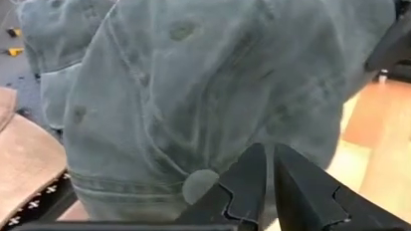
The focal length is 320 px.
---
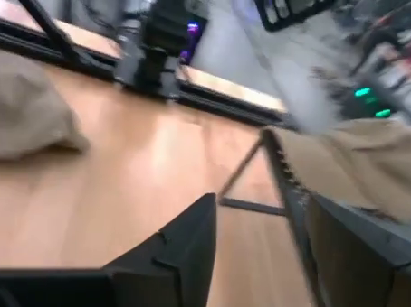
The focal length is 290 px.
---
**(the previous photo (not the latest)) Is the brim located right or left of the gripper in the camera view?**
left

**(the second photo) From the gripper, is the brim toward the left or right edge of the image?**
right

